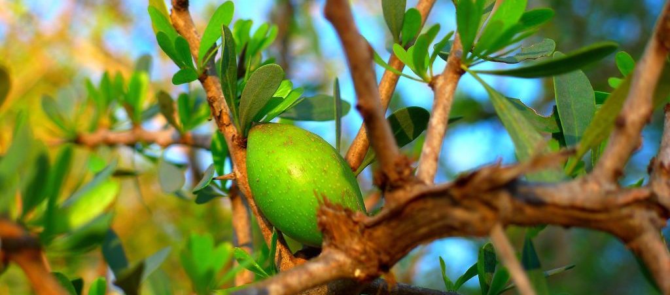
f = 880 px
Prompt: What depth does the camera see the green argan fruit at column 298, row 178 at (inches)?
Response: 8.5 in

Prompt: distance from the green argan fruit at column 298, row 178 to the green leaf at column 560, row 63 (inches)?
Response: 2.7 in

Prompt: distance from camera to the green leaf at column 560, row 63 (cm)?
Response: 18.9 cm

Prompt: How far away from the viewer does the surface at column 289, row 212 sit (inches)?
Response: 8.5 in

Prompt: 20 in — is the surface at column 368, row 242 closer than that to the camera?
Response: Yes

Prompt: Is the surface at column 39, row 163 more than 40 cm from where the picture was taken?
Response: No

